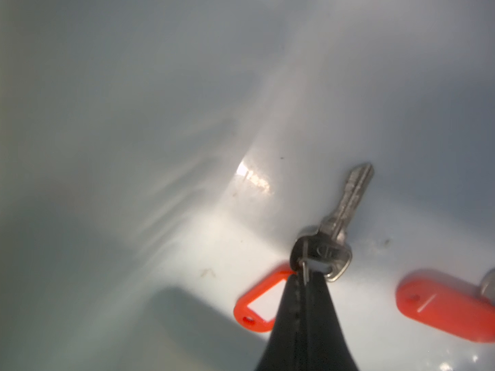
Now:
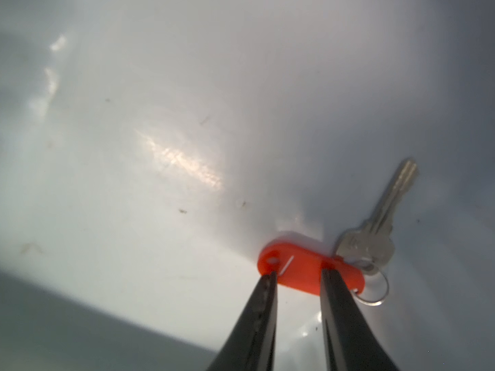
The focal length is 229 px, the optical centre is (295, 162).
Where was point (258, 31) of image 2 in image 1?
[420, 87]
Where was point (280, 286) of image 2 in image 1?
[418, 322]
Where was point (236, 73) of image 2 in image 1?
[395, 125]
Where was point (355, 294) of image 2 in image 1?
out of view
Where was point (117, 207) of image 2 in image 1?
[275, 242]
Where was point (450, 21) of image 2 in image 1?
out of view
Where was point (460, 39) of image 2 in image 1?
out of view
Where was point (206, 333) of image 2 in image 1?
hidden
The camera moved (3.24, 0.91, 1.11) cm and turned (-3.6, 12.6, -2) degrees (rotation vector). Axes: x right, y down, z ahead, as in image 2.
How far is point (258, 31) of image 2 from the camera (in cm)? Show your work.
Match in image 1: (420, 87)
Lens distortion: small, but non-square pixels can throw off triangulation
Depth by eye ≈ 6.2 cm
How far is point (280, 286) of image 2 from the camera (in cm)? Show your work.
Match in image 1: (418, 322)
Lens distortion: small, but non-square pixels can throw off triangulation
Depth by eye ≈ 10.1 cm
